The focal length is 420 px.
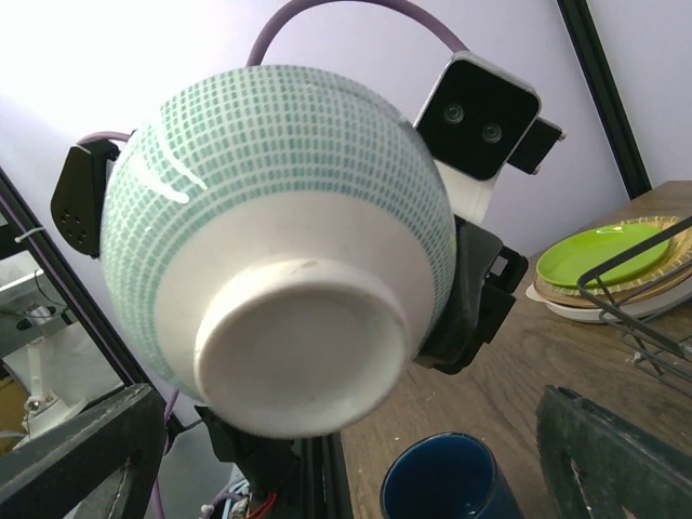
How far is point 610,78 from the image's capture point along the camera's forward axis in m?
0.757

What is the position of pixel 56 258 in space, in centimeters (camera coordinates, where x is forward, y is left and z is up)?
(73.5, 50.5, 0.1)

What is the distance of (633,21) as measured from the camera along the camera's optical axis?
66.3 centimetres

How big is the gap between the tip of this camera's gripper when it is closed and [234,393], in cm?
2.7

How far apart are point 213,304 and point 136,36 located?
30.23 inches

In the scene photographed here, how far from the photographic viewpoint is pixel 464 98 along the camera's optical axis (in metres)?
0.177

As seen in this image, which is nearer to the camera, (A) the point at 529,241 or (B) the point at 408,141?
(B) the point at 408,141

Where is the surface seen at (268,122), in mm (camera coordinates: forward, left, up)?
(95, 17, 31)

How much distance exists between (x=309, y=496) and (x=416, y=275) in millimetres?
445

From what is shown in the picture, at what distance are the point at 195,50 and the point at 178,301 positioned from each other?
2.400 feet

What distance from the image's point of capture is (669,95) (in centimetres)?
66.8

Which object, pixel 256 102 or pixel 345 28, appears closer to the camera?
pixel 256 102

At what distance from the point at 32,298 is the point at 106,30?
0.591 meters

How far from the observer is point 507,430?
1.381 ft

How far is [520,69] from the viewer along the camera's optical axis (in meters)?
0.763

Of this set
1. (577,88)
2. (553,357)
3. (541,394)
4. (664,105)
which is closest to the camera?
(541,394)

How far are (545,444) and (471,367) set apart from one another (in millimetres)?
483

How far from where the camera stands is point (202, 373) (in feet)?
0.292

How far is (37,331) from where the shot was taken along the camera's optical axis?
92.7 cm

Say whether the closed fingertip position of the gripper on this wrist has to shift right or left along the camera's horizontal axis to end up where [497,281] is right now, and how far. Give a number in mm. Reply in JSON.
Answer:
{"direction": "right", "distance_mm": 75}

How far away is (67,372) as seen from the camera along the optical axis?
1220 millimetres

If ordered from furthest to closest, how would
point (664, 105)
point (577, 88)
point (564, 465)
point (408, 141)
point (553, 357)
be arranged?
1. point (577, 88)
2. point (664, 105)
3. point (553, 357)
4. point (408, 141)
5. point (564, 465)

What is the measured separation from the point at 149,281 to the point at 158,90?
0.723m

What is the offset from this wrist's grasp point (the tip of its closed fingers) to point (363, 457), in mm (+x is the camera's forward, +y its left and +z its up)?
(399, -22, -199)

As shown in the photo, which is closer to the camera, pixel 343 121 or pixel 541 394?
pixel 343 121

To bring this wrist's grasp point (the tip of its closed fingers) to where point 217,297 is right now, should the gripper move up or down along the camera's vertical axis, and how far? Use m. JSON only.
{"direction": "up", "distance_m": 0.026}

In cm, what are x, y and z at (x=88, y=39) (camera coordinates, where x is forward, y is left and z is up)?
(67.7, 41.5, 35.7)
